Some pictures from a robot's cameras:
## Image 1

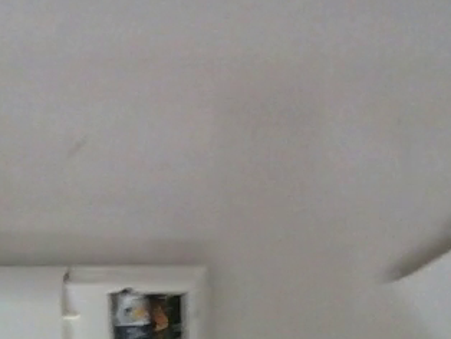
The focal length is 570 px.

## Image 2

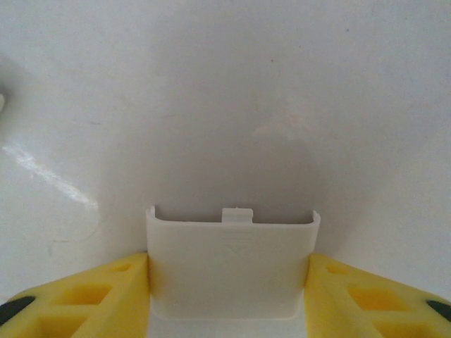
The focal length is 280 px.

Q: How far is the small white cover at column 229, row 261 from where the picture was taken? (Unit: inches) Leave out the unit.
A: 3.4
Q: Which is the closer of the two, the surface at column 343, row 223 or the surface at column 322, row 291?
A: surface at column 322, row 291
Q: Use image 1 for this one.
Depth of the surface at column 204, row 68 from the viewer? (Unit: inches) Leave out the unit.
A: 6.2
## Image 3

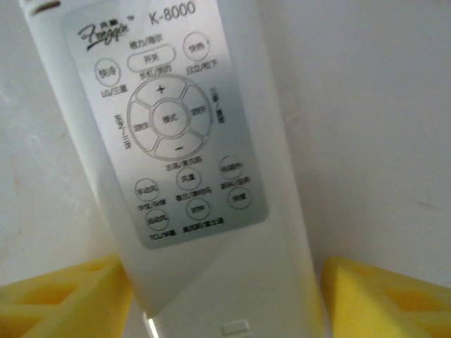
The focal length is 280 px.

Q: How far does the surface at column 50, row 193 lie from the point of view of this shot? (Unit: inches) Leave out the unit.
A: 3.4
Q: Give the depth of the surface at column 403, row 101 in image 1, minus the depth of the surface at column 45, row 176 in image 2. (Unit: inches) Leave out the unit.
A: 3.0
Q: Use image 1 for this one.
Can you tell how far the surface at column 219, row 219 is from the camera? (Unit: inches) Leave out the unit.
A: 6.3
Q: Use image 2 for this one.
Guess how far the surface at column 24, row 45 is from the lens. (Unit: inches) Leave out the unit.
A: 2.7
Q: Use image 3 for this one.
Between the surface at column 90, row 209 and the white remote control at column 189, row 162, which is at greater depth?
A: surface at column 90, row 209
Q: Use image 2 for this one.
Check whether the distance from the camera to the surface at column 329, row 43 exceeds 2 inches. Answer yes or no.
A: yes
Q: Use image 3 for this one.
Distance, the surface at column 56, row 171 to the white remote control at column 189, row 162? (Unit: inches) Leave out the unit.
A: 1.9
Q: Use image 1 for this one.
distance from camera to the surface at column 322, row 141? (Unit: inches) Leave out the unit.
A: 6.2
